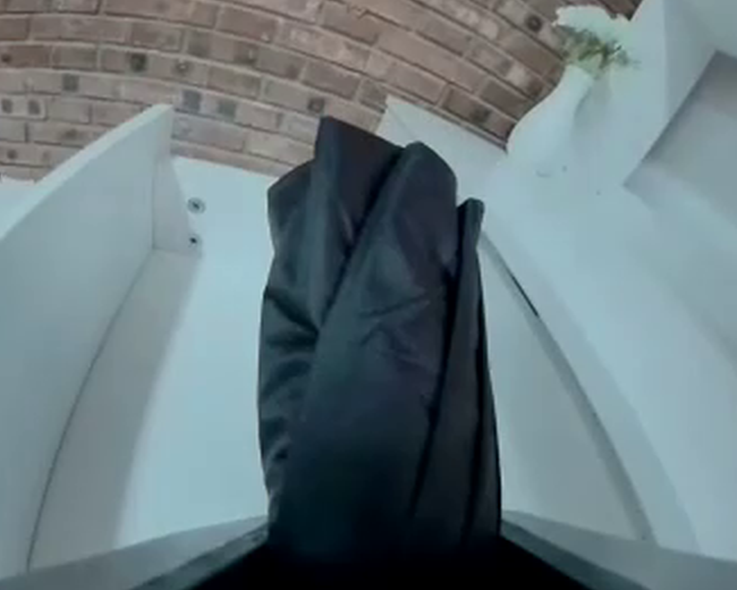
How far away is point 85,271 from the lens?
15.8 cm

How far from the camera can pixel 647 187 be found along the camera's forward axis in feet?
2.304

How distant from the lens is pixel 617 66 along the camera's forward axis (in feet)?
1.781

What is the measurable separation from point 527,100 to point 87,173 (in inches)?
33.94

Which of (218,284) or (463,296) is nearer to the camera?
(463,296)

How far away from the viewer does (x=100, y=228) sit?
0.169 meters

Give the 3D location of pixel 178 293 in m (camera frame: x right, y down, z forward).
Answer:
(-0.142, -0.004, 0.241)

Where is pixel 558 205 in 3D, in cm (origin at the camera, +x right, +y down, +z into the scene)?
(29.2, -14.7, 49.1)

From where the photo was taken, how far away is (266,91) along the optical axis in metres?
0.662

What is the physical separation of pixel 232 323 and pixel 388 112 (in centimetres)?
45.0

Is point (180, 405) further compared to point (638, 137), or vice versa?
point (638, 137)

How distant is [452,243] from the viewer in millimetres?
102

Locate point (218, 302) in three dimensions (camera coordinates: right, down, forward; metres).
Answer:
(-0.112, 0.004, 0.248)

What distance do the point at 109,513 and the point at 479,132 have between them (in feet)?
2.935

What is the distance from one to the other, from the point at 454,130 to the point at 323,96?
0.974ft

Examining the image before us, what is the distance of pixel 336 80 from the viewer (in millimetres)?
667

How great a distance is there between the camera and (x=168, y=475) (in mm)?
145

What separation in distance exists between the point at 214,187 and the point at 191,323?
0.106 metres

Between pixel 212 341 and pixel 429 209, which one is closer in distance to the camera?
pixel 429 209

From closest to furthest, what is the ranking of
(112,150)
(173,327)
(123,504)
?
1. (123,504)
2. (112,150)
3. (173,327)

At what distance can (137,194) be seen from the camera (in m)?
0.212

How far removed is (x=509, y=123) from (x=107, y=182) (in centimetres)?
83.3

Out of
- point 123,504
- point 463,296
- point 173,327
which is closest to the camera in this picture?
point 463,296
